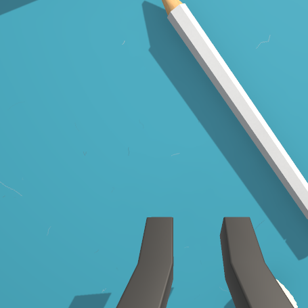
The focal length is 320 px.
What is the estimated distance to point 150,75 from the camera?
0.137m

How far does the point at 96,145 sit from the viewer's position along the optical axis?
14.7 cm

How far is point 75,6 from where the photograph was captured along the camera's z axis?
0.447ft

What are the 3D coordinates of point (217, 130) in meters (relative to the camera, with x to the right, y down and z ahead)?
(0.028, -0.010, 0.137)

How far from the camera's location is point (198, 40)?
0.123 m

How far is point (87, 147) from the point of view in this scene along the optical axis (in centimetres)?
14.8

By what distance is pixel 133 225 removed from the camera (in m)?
0.152

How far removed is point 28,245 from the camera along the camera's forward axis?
0.535 ft

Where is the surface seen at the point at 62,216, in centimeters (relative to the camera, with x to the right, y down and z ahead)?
(-4.4, 3.0, 15.7)

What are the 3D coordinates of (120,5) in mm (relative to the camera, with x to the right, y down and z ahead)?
(-14, -62, 133)

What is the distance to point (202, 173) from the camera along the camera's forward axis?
142 mm

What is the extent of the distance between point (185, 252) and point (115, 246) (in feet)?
0.112

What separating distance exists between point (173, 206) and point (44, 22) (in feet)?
0.324

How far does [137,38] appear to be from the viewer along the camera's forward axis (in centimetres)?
13.5
